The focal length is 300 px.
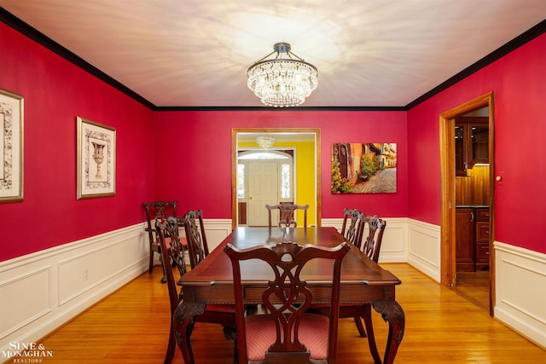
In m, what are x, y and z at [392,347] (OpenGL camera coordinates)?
(0.69, -0.96, -1.76)

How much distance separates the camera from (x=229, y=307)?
1.95 meters

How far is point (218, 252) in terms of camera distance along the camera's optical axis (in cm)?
237

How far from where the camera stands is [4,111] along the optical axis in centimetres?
218

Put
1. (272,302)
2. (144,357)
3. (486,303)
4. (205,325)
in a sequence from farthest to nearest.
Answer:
(486,303)
(205,325)
(144,357)
(272,302)

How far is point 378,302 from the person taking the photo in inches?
68.4

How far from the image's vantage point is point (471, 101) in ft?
10.7

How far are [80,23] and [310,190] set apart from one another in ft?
21.8

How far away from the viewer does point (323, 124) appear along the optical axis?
4801 millimetres

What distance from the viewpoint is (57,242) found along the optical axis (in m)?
2.72

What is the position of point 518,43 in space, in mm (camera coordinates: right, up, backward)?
(2076, 1177, -2576)

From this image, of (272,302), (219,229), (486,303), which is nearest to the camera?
(272,302)

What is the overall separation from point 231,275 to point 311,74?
1.70m

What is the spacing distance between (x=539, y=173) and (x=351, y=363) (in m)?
2.10

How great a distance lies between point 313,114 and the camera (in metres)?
4.80

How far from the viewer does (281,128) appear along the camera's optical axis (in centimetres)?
475

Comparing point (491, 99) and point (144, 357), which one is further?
point (491, 99)

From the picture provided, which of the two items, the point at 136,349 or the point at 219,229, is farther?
the point at 219,229

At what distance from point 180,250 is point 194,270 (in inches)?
16.3

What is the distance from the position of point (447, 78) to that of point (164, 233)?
3529 millimetres

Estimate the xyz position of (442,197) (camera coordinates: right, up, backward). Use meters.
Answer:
(2.14, -0.19, -3.85)

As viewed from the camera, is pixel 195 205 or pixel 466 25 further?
pixel 195 205

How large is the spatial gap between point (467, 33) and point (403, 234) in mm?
3130
